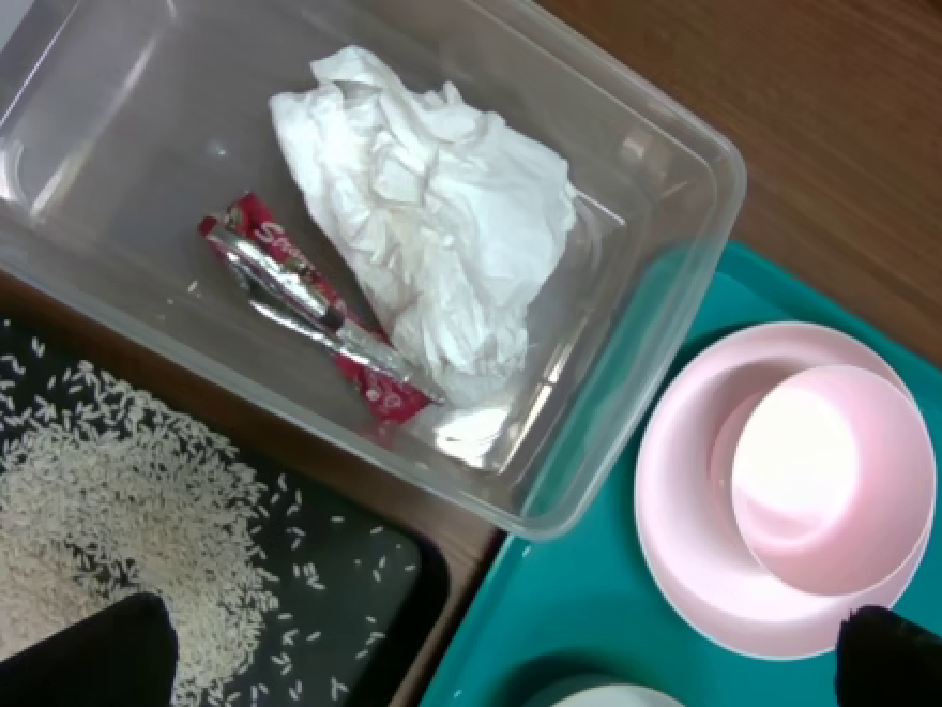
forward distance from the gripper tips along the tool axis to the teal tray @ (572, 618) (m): 0.213
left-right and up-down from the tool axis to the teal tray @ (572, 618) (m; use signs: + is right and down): (0.034, 0.206)
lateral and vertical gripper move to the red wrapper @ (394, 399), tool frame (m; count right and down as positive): (-0.057, 0.083)
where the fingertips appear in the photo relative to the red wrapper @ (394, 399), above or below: below
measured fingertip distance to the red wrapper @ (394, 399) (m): 0.253
